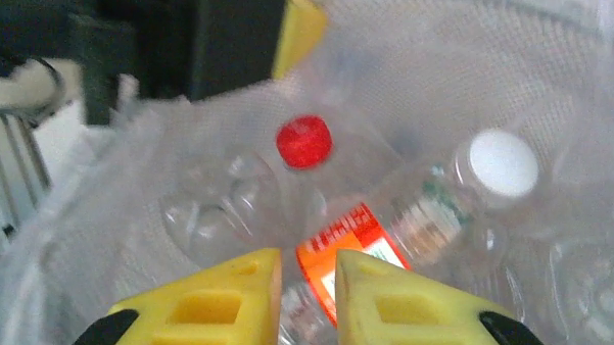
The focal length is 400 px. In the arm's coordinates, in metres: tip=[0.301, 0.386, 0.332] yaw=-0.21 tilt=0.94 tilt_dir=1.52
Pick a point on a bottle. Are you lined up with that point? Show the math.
Bottle: at (421, 229)
Spot straight below the gripper: (378, 309)
Error right in the picture ≈ 0.033 m
Error up in the picture ≈ 0.032 m
Picture right, in the arm's axes = (cos(yaw), sin(yaw)) = (cos(-0.21), sin(-0.21)) = (0.978, -0.208)
Picture up, in the arm's axes = (-sin(yaw), cos(yaw)) = (0.208, 0.978)
Move = error right × picture right + error up × picture up = 0.033 × (0.978, -0.208) + 0.032 × (0.208, 0.978) = (0.039, 0.024) m
Goal = tip + move = (0.301, 0.386) + (0.039, 0.024) = (0.340, 0.410) m
Distance to move = √(0.039² + 0.024²) = 0.046 m
Lined up (within 0.02 m)? 0.046 ≥ 0.02, so no
